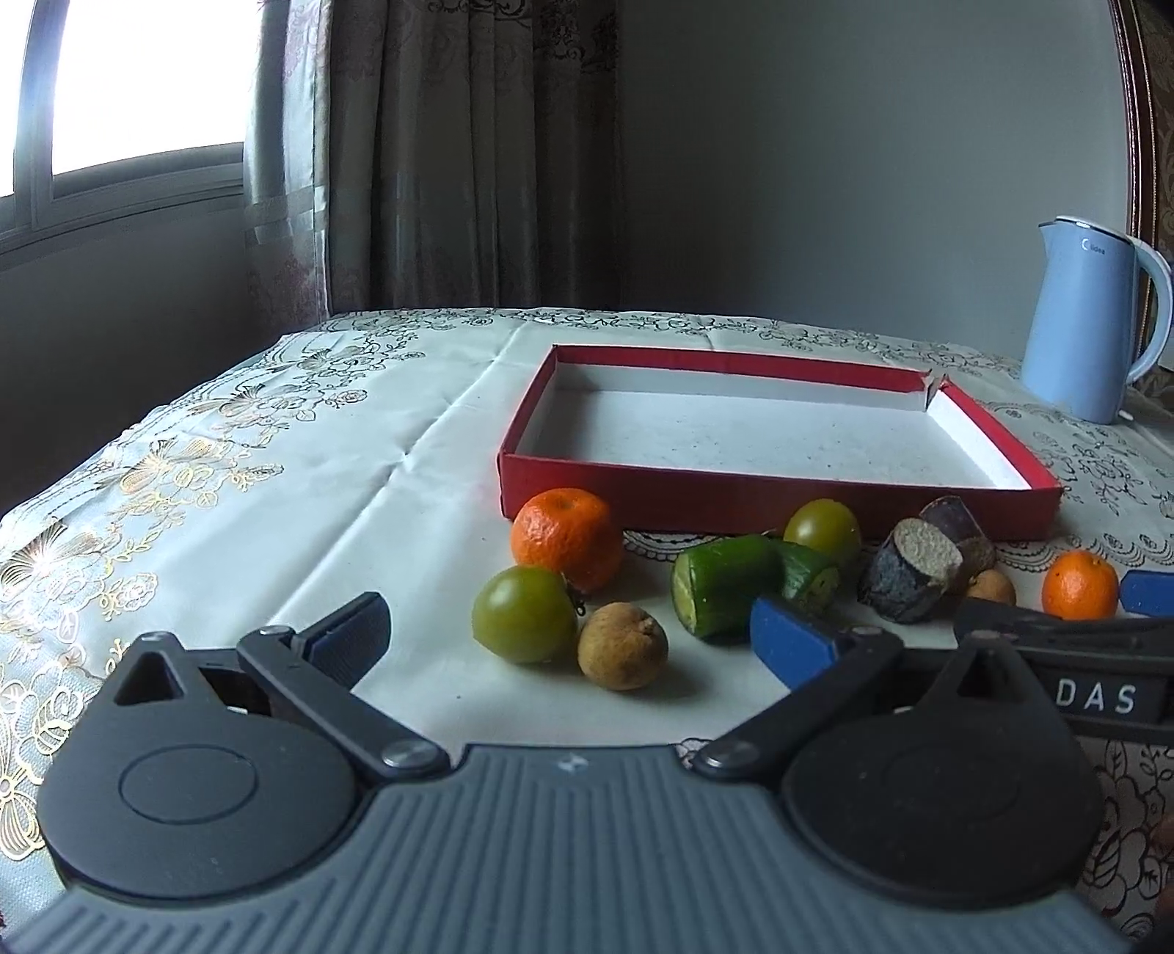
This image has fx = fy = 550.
Pushing the mandarin at pixel column 564, row 531 to the shallow red box at pixel column 690, row 442 moves it, in depth from the camera, farther
Vertical direction of the shallow red box at pixel column 690, row 442 from the green tomato at pixel column 523, row 614 in the frame: up
toward the shallow red box at pixel column 690, row 442, the camera-relative depth direction for the green tomato at pixel column 523, row 614: farther
